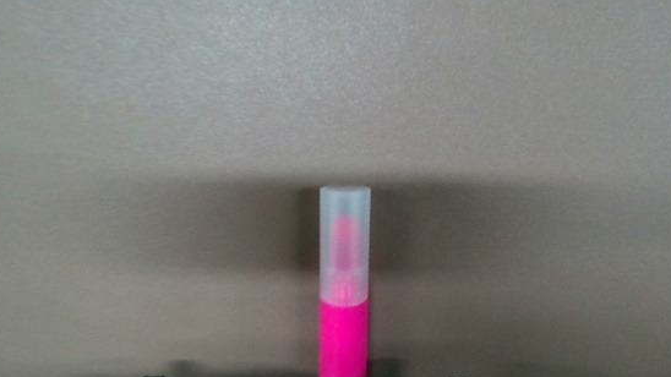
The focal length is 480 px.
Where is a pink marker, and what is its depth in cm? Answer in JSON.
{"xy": [344, 328], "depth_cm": 14.6}
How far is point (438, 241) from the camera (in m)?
0.149
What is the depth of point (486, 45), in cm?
14.0
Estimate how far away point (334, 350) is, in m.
0.147
